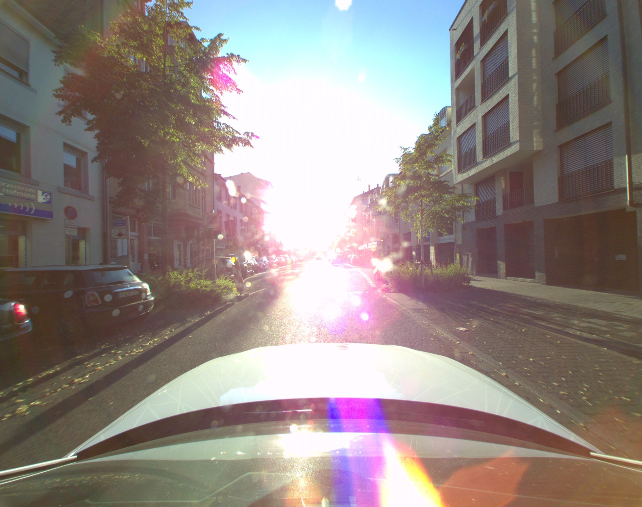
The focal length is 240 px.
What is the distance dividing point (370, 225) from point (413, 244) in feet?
69.5

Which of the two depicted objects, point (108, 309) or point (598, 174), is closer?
point (108, 309)

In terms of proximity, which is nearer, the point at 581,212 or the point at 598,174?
the point at 598,174

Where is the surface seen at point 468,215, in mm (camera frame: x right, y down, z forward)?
(9208, -2299, 15476)

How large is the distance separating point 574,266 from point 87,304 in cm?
1609

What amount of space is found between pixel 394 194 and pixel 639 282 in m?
7.70

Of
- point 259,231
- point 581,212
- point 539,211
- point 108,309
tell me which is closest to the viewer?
point 108,309

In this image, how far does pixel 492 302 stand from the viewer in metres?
7.05

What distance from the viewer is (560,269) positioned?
10.3 m

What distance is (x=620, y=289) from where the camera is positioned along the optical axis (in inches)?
336

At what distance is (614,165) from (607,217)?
403cm

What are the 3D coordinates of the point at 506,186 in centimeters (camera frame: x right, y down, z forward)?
(944, -337, 1251)

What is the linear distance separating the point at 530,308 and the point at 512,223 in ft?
26.5

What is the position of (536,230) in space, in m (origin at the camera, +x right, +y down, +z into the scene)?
(9.34, -0.95, 10.64)

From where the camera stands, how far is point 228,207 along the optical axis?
27.7m

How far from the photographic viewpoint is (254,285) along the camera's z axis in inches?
497

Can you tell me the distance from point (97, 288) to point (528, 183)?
57.3 feet

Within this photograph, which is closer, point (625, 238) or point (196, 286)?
point (196, 286)

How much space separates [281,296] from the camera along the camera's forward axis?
29.6 feet

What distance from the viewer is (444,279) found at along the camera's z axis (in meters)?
9.81

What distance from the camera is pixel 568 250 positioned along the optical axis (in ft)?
33.7

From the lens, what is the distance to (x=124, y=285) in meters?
5.19

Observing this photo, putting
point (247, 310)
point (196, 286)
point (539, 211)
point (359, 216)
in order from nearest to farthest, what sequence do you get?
1. point (247, 310)
2. point (196, 286)
3. point (539, 211)
4. point (359, 216)
